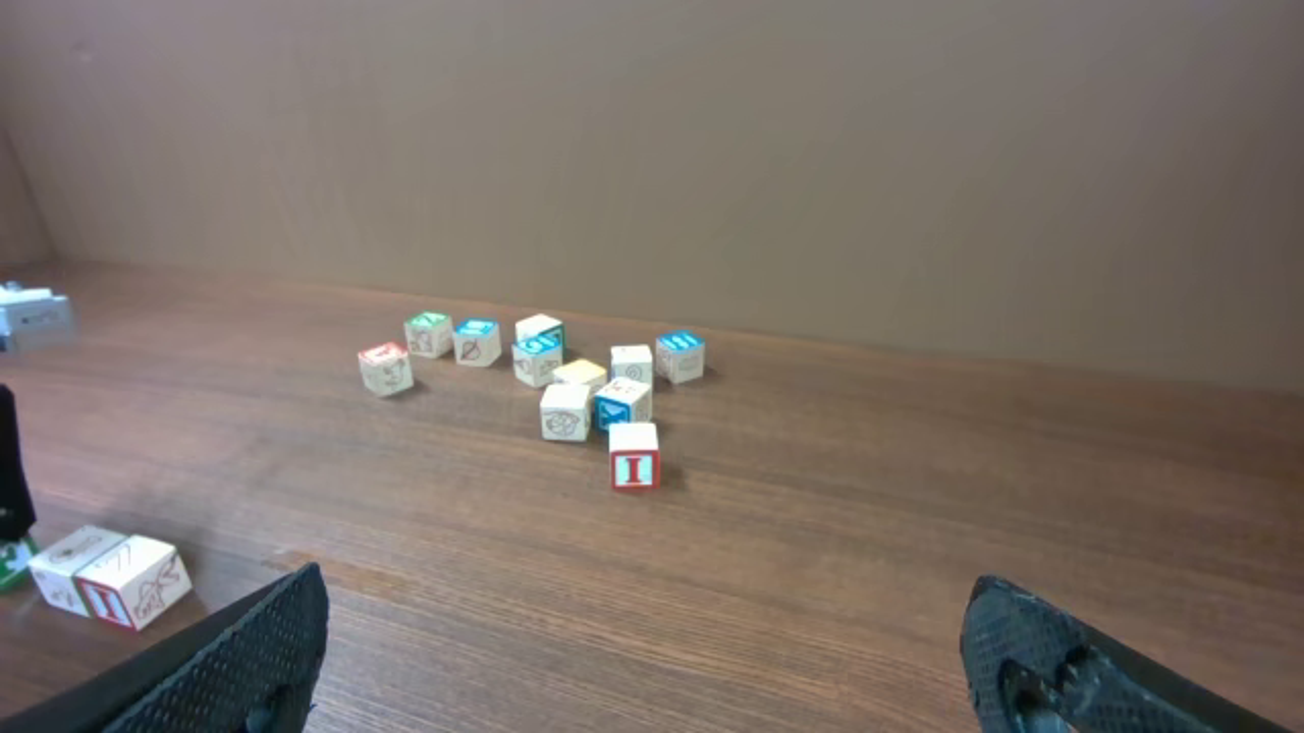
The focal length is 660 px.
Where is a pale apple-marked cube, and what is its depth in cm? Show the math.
Position in the image: (382, 363)
Endpoints: (378, 346), (394, 394)
Size in pixels = sqrt((394 - 378)^2 + (394 - 346)^2) = 51 px
Physical size: about 4.0 cm
Distance = focal length * physical size / size in pixels = 660 * 4.0 / 51 = 51.8 cm
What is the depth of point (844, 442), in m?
0.459
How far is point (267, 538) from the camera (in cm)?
37.2
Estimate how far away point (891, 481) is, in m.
0.419
